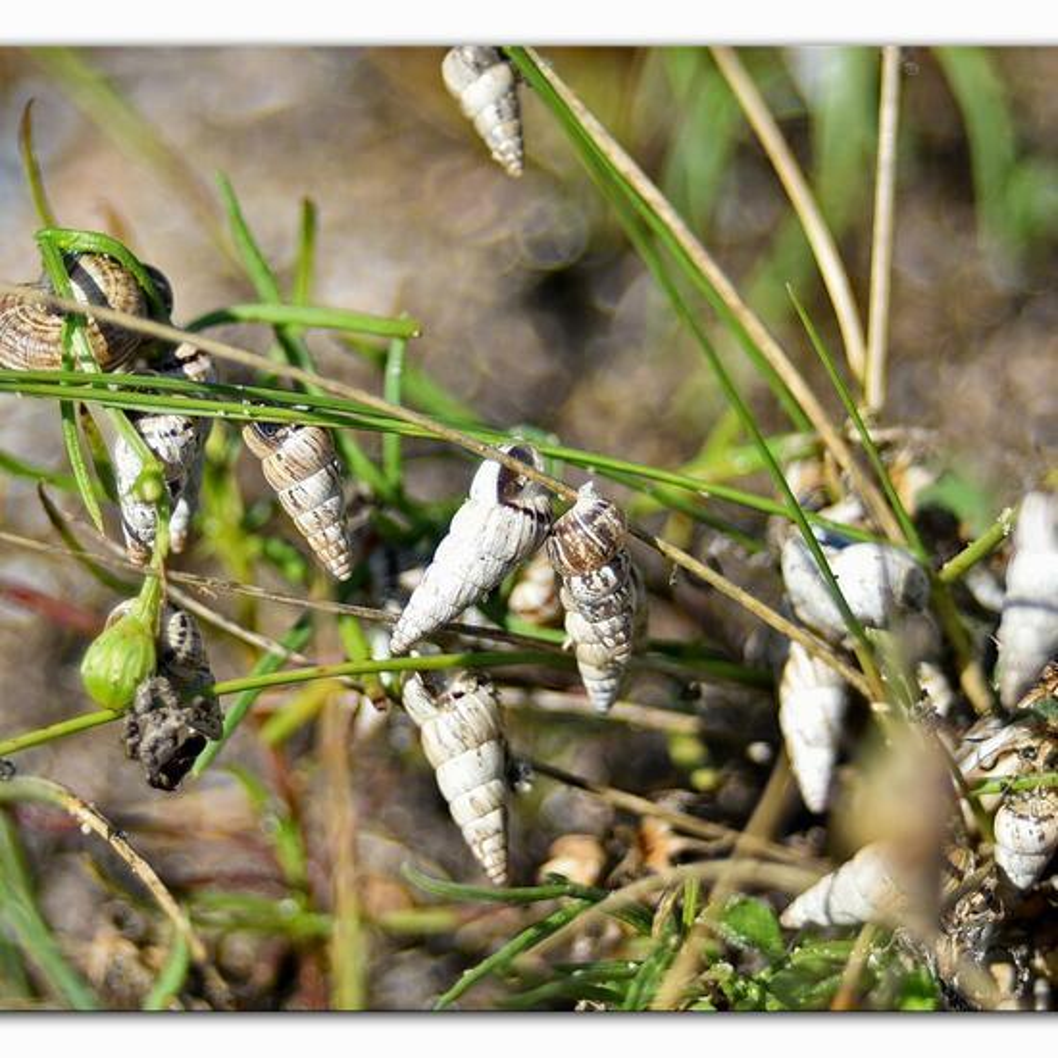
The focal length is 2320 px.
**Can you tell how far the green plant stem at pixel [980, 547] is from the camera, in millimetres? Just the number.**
134

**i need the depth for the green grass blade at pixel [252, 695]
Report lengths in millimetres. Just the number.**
137

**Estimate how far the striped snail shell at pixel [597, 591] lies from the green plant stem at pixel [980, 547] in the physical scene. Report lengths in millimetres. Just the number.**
25

